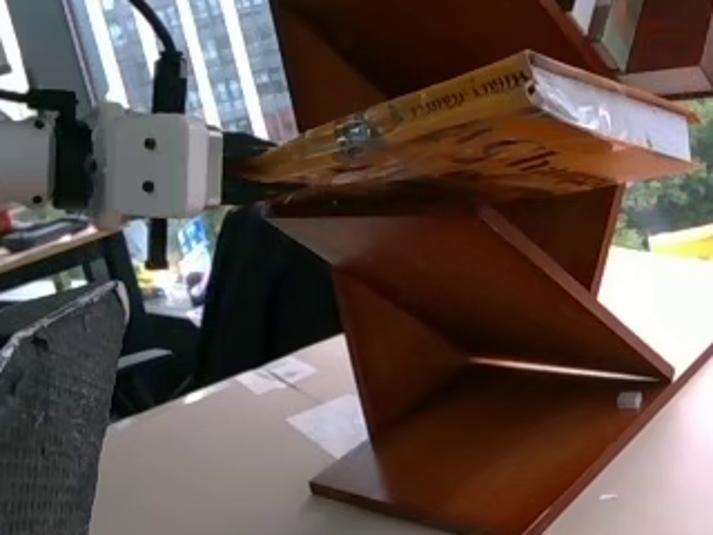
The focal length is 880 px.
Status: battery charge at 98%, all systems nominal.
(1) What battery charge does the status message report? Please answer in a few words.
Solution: 98%
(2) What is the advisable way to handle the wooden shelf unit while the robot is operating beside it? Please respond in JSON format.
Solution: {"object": "wooden shelf unit", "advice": ["avoid striking the panels with the arm", "move slowly near the edges", "keep the unit stable on the table"]}
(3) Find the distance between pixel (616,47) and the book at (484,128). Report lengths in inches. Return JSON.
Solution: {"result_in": 5.9}
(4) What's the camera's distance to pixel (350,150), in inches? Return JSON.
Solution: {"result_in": 14.2}
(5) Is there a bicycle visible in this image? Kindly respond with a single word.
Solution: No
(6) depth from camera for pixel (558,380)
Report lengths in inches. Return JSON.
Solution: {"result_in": 23.4}
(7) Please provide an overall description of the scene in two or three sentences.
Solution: A white robotic arm with a dark gripper is reaching towards a thick, yellowish item with printed lettering at a reddish-brown wooden shelf unit. The unit has angled panels and stands on a pale tabletop. Windows in the background reveal a building and some greenery.
